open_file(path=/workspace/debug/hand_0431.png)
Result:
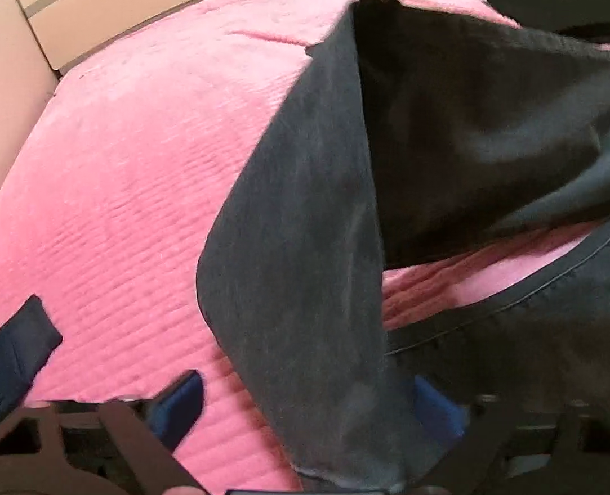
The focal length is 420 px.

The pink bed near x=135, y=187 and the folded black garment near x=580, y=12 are 74.6cm apart.
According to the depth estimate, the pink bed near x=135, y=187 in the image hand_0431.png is 49.5cm from the camera.
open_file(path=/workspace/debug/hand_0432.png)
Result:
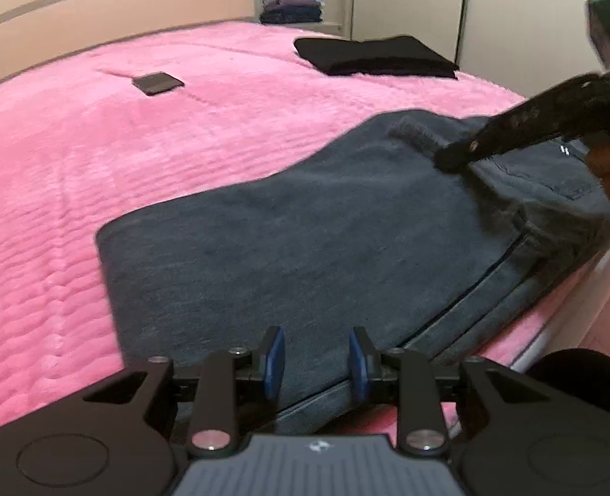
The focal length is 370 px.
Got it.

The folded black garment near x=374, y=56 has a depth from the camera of 68.3cm.
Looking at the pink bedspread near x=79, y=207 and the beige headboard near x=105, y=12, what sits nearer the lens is the pink bedspread.
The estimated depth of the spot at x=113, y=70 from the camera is 82.0cm.
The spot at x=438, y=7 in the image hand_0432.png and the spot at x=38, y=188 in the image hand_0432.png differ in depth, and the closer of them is the spot at x=38, y=188 in the image hand_0432.png.
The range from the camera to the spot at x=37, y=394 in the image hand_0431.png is 31.2cm.
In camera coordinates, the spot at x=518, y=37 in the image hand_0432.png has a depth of 116.9cm.
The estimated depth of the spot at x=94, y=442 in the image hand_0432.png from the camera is 5.3cm.
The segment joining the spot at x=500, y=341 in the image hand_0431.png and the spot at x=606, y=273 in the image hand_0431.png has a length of 10.2cm.
